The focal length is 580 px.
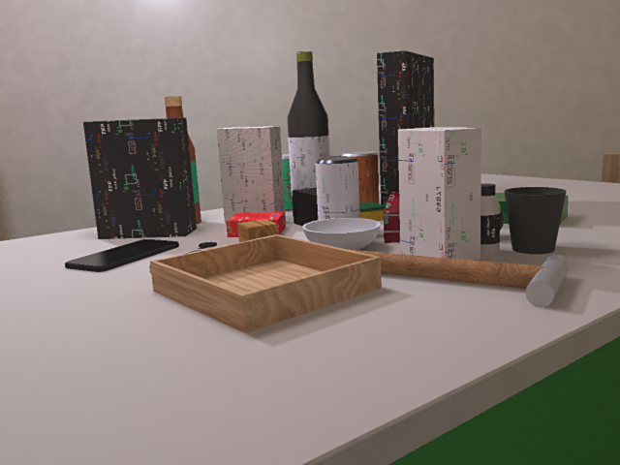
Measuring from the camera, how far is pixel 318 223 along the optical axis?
2.855ft

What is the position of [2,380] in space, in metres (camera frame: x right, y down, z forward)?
(-0.239, 0.115, 0.468)

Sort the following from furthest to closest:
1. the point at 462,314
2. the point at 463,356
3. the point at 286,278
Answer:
1. the point at 286,278
2. the point at 462,314
3. the point at 463,356

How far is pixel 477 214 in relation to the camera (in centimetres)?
72.5

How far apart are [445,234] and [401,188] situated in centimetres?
10.0

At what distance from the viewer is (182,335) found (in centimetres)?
53.8

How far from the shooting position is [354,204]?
893 mm

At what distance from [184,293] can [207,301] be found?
49mm

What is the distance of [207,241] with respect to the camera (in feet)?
3.061

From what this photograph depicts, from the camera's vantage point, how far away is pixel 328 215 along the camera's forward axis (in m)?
0.891

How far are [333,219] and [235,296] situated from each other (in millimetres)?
367

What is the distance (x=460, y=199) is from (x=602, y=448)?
142.3cm

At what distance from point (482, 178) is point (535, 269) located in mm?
988

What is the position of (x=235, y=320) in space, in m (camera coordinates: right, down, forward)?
(-0.068, 0.081, 0.544)

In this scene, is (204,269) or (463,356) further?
(204,269)

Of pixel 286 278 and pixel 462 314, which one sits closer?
pixel 462 314

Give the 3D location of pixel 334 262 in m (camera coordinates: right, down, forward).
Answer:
(0.029, 0.035, 0.692)

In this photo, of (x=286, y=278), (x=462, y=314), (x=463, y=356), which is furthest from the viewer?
(x=286, y=278)

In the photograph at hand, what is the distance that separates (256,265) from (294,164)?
14.24 inches

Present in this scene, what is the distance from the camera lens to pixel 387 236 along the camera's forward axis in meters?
0.856

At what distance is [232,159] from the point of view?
3.433 feet

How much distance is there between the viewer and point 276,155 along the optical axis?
102.9 cm
